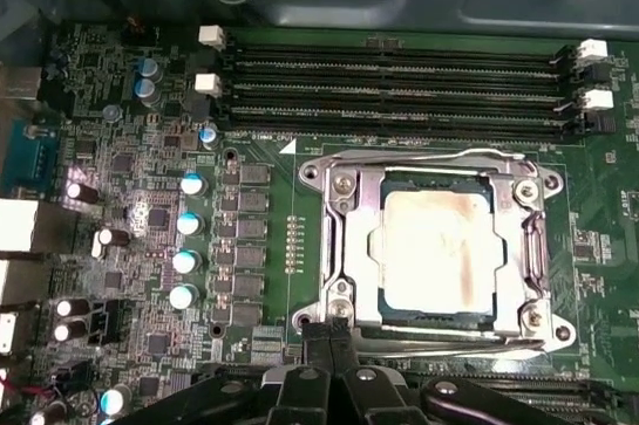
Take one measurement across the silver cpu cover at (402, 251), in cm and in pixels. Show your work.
Physical span ≈ 8.3 cm
Endpoints: (322, 251), (547, 253)
Apparent span = √((547 − 322)² + (253 − 251)²) = 225 px
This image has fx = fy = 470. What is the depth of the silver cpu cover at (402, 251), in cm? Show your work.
Depth = focal length × physical span / apparent span = 470 × 8.3 / 225 = 17.3 cm
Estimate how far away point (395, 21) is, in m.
0.193
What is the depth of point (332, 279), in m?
0.168
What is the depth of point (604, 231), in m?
0.177
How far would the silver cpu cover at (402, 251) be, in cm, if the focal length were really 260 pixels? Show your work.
Depth = focal length × physical span / apparent span = 260 × 8.3 / 225 = 9.6 cm
